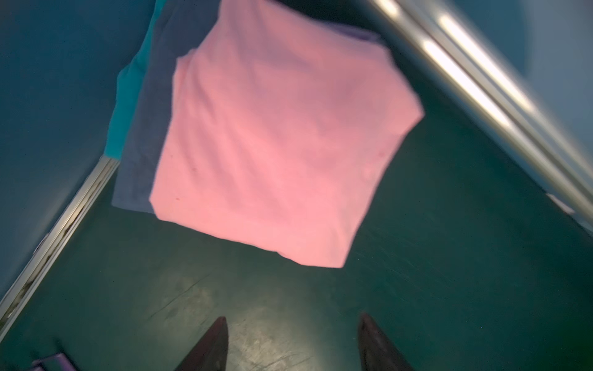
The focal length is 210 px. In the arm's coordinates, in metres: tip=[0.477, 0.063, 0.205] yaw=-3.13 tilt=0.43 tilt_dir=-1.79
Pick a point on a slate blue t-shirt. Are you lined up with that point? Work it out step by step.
Slate blue t-shirt: pixel (141, 134)
Where the gripper would land: (279, 235)
Gap right in the picture: about -0.132 m
Gap up in the picture: about 0.096 m
Picture right, in the arm's axes = (cos(yaw), sin(yaw)) = (cos(-3.13), sin(-3.13)) = (-1.000, -0.012)
Picture up, in the arm's axes = (-sin(yaw), cos(yaw)) = (0.012, -1.000)
Move = gap right * picture right + gap up * picture up = -0.132 * (-1.000, -0.012) + 0.096 * (0.012, -1.000) = (0.133, -0.094) m
Target = tip + move = (0.477, 0.063) + (0.133, -0.094) = (0.610, -0.031) m
Length of the move = sqrt(0.133^2 + (-0.094)^2) = 0.163 m
Lined up (within 0.02 m)? 0.163 >= 0.02, so no
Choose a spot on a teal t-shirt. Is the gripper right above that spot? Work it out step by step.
Teal t-shirt: pixel (124, 96)
Where the gripper would land: (279, 235)
Gap right in the picture: about -0.163 m
Gap up in the picture: about 0.138 m
Picture right, in the arm's axes = (cos(yaw), sin(yaw)) = (cos(-3.13), sin(-3.13)) = (-1.000, -0.012)
Picture up, in the arm's axes = (-sin(yaw), cos(yaw)) = (0.012, -1.000)
Move = gap right * picture right + gap up * picture up = -0.163 * (-1.000, -0.012) + 0.138 * (0.012, -1.000) = (0.165, -0.136) m
Target = tip + move = (0.477, 0.063) + (0.165, -0.136) = (0.642, -0.073) m
Length of the move = sqrt(0.165^2 + (-0.136)^2) = 0.214 m
Lined up (within 0.02 m)? 0.214 >= 0.02, so no
